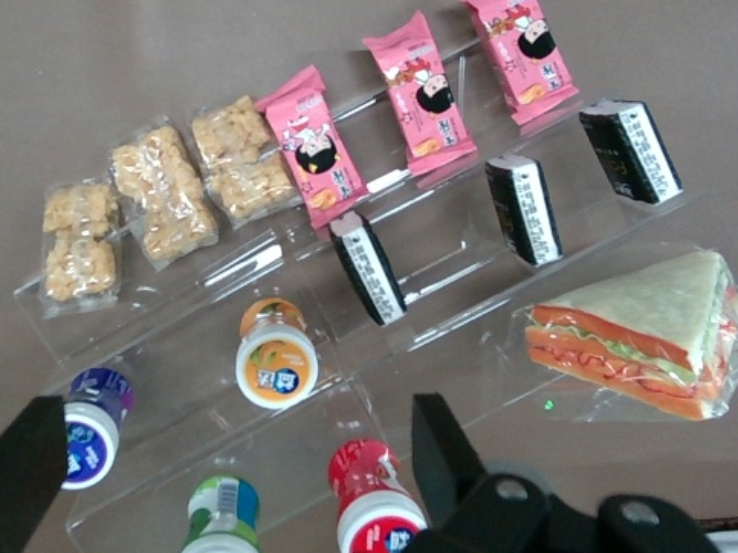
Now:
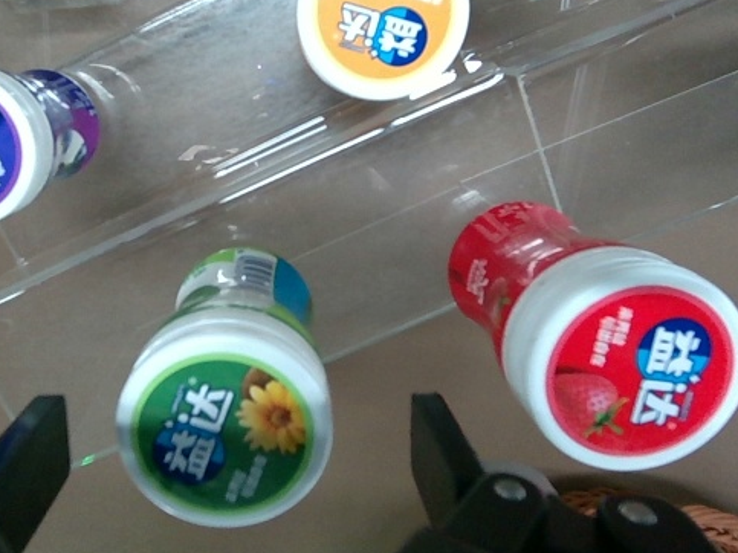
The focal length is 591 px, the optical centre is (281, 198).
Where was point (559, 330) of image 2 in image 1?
[352, 536]
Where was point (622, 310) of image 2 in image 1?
[376, 527]
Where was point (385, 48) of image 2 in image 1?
[279, 386]
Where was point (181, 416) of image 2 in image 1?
out of view
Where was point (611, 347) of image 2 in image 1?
[374, 542]
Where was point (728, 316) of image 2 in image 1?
[418, 524]
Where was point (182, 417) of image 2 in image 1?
out of view
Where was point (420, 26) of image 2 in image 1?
[295, 375]
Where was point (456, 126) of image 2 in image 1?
[324, 403]
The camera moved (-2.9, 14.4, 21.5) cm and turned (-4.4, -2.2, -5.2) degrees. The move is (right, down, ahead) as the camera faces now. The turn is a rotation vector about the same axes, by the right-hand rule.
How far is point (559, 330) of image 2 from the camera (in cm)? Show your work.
Match in image 1: (352, 536)
Lens distortion: small
Corrected for the turn = (352, 536) rotated by (4.4, 2.2, 5.2) degrees = (344, 485)
Parallax in x = 344 - 559 = -215 px
Pixels from centre = 344 - 281 = 63 px
Depth = (focal length × move right - pixels from centre × move ahead) / parallax = (591 × (-2.9) - 63 × 21.5) / (-215) = (-1713.9 - 1354.5) / (-215) = -3068.4 / (-215) = 14.3 cm
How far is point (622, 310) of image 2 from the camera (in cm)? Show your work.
Match in image 1: (376, 527)
Lens distortion: small
Corrected for the turn = (376, 527) rotated by (4.4, 2.2, 5.2) degrees = (368, 480)
Parallax in x = 368 - 622 = -254 px
Pixels from centre = 368 - 281 = 87 px
Depth = (focal length × move right - pixels from centre × move ahead) / parallax = (591 × (-2.9) - 87 × 21.5) / (-254) = (-1713.9 - 1870.5) / (-254) = -3584.4 / (-254) = 14.1 cm
